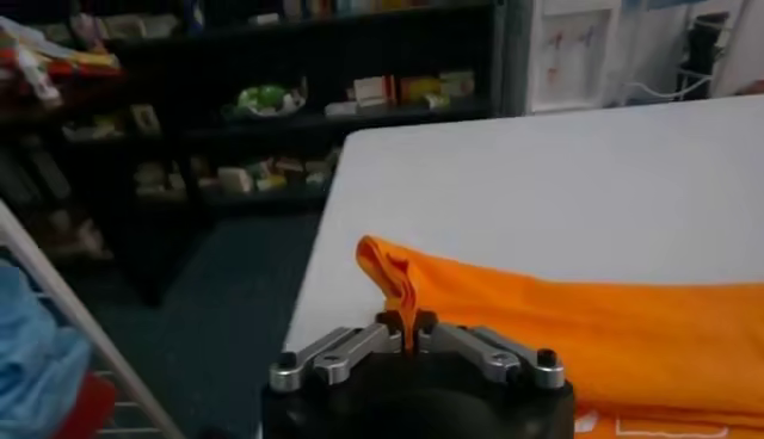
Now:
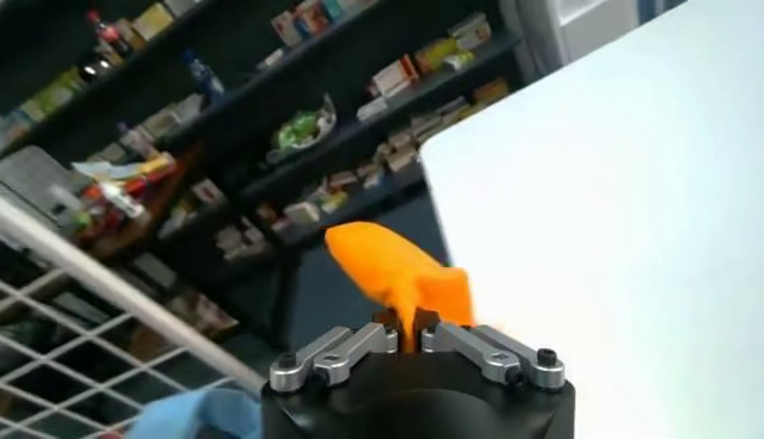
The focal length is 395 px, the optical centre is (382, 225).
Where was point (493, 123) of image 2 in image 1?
[423, 137]
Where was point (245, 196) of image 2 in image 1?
[183, 138]
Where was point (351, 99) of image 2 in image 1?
[326, 92]
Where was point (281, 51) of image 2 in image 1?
[276, 16]
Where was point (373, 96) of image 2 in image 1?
[347, 98]
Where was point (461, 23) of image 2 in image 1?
[452, 70]
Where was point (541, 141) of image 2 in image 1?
[453, 164]
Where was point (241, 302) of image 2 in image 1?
[129, 242]
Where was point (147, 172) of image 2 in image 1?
[81, 62]
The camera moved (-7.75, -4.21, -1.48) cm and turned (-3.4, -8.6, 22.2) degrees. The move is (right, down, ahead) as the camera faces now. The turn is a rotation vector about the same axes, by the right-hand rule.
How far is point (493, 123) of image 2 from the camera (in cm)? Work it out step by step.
In image 1: (423, 137)
Lens distortion: small
With the camera's turn undone = (423, 137) rotated by (3.4, 8.6, -22.2) degrees = (441, 90)
Shift in x = 441 - 493 = -52 px
Pixels from centre = 441 - 382 = 59 px
Depth = (focal length × move right - pixels from centre × move ahead) / shift = (395 × (-7.75) - 59 × (-1.48)) / (-52) = (-3061.25 - (-87.32)) / (-52) = -2973.93 / (-52) = 57.2 cm
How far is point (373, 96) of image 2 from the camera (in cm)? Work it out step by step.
In image 1: (347, 98)
Lens distortion: small
With the camera's turn undone = (347, 98) rotated by (3.4, 8.6, -22.2) degrees = (355, 85)
Shift in x = 355 - 373 = -18 px
Pixels from centre = 355 - 382 = -27 px
Depth = (focal length × move right - pixels from centre × move ahead) / shift = (395 × (-7.75) - (-27) × (-1.48)) / (-18) = (-3061.25 - 39.96) / (-18) = -3101.21 / (-18) = 172.3 cm
